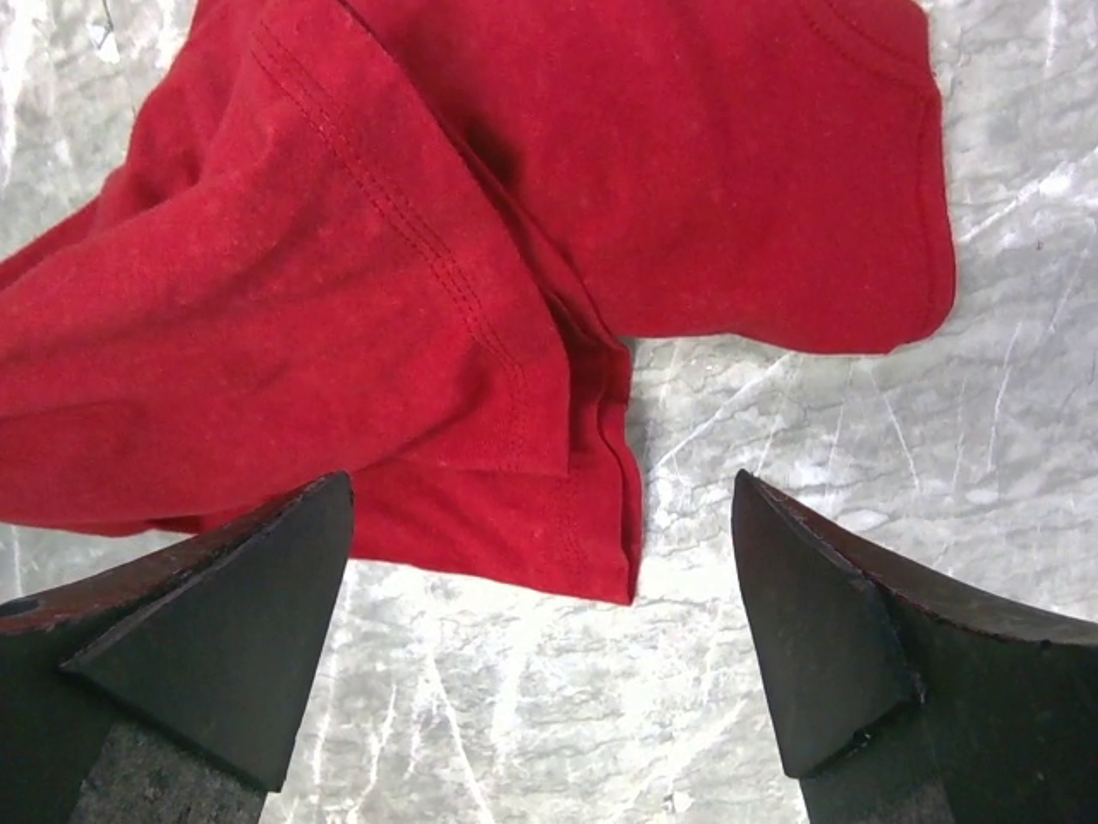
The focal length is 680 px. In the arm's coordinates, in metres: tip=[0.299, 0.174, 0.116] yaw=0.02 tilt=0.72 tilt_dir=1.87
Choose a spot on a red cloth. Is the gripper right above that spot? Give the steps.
Red cloth: pixel (380, 236)
Where the gripper would land: (610, 416)
Error right in the image ~ -0.048 m
Error up in the image ~ 0.057 m
Image right, in the arm's axes = (cos(yaw), sin(yaw)) = (cos(0.02), sin(0.02)) = (1.000, 0.020)
Image up, in the arm's axes = (-sin(yaw), cos(yaw)) = (-0.020, 1.000)
Move = error right * image right + error up * image up = -0.048 * (1.000, 0.020) + 0.057 * (-0.020, 1.000) = (-0.049, 0.056) m
Goal = tip + move = (0.299, 0.174) + (-0.049, 0.056) = (0.250, 0.230) m
Length of the move = sqrt((-0.049)**2 + 0.056**2) = 0.074 m
Lined up (within 0.02 m)? 0.074 >= 0.02, so no
